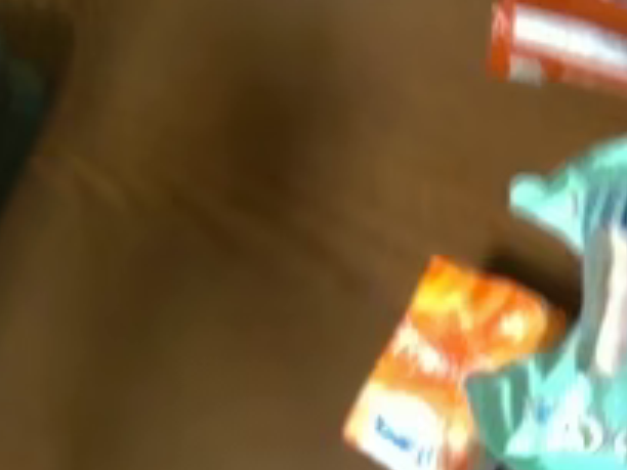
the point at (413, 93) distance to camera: 42.2 cm
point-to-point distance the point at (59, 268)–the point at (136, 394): 11.3 cm
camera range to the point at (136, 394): 47.1 cm
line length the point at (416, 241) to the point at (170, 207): 15.9 cm
